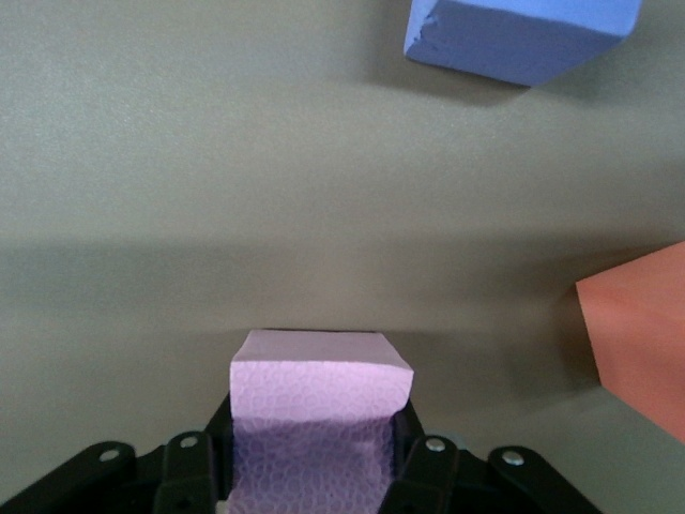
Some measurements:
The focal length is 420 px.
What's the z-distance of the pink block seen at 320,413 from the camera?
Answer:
128 mm
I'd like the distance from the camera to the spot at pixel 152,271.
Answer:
185 mm
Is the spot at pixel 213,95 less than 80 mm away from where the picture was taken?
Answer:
Nope
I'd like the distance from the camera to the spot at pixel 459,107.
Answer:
181 mm
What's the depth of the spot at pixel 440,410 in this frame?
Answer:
204 mm
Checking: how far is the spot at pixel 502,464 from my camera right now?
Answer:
104 mm
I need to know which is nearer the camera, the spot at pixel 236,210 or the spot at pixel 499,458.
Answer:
The spot at pixel 499,458
